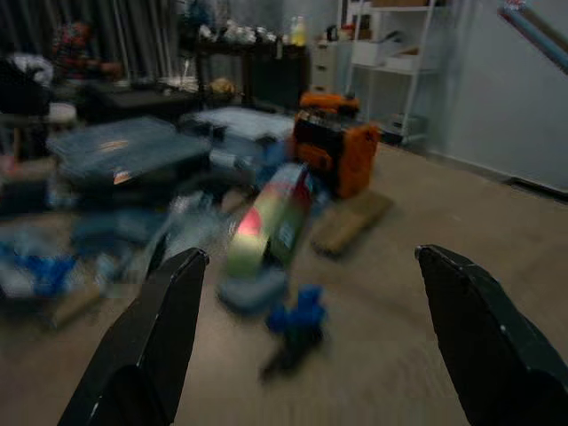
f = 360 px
* **farther item, the spot at pixel x=202, y=153 vs the spot at pixel x=67, y=219:** The spot at pixel x=202, y=153
* **the spot at pixel x=69, y=154 farther than the spot at pixel x=157, y=237 by:** 9.9 centimetres
* **the spot at pixel x=144, y=205 depth from viewpoint:** 31.6 centimetres
* **viewer distance to the spot at pixel x=110, y=346:** 6.6 centimetres
* **estimated depth of the spot at pixel x=228, y=281:** 26.3 centimetres
